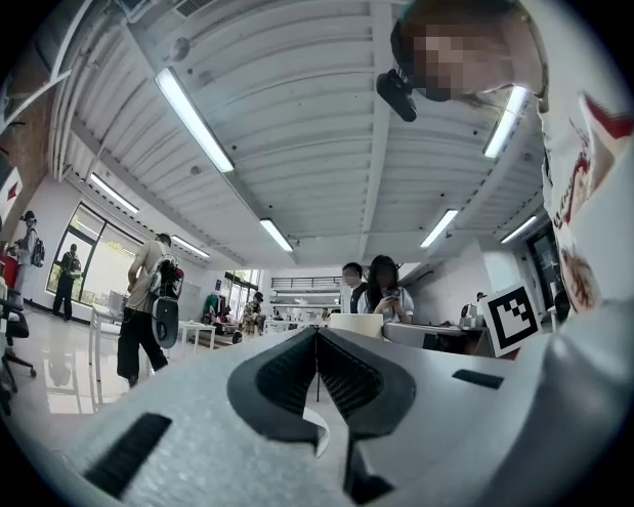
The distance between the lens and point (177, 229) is 125.1 inches.
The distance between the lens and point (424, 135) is 53.6 inches.
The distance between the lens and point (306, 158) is 70.8 inches.
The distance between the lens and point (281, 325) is 149.7 inches.
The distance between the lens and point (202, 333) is 150.8 inches.
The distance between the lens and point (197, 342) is 106.2 inches.
